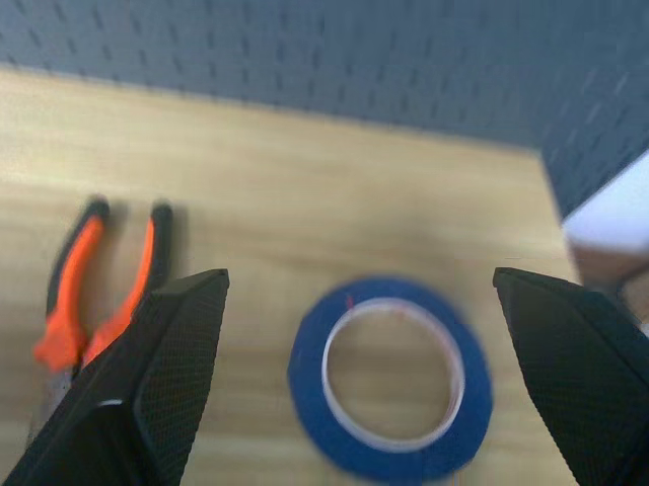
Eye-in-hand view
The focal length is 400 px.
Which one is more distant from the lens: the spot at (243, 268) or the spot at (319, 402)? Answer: The spot at (243, 268)
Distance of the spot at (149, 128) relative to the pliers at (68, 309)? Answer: 141 millimetres
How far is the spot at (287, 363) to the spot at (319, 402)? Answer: 25 millimetres
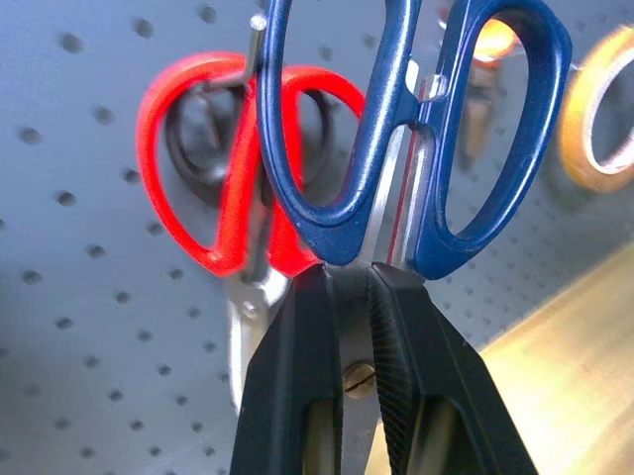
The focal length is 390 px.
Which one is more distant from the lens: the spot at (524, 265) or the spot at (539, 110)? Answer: The spot at (524, 265)
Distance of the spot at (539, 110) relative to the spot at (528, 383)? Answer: 281 millimetres
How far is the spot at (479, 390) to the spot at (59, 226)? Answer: 168 millimetres
